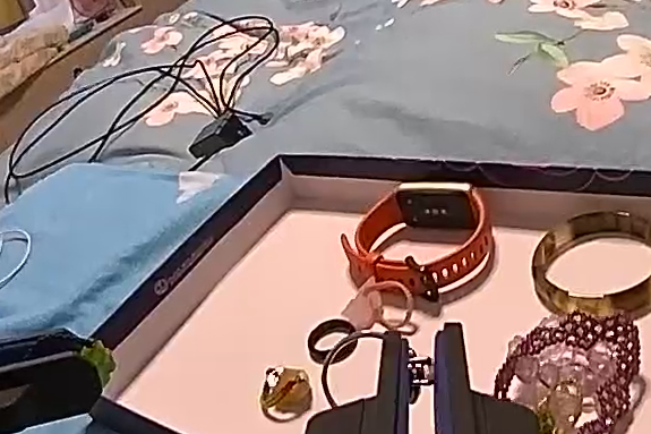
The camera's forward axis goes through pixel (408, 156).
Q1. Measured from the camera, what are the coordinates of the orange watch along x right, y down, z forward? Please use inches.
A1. (0.0, 0.5, 13.9)

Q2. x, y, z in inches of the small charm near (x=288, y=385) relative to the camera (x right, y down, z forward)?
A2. (-2.0, 3.3, 10.8)

